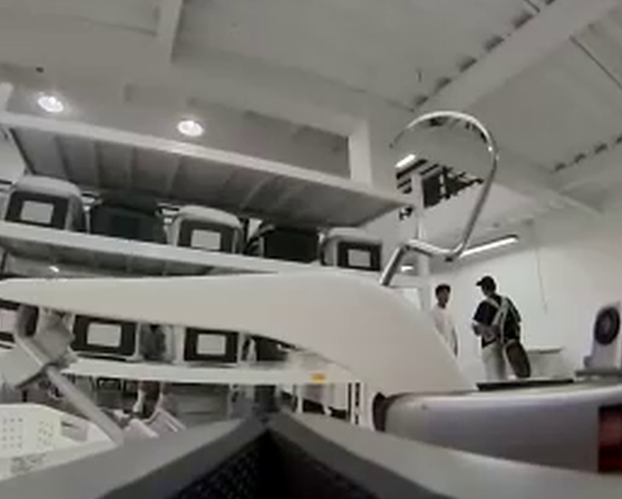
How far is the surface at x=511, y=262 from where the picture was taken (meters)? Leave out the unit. 5.18
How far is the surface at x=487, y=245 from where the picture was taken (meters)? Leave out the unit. 5.38
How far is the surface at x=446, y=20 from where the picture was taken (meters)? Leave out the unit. 1.85
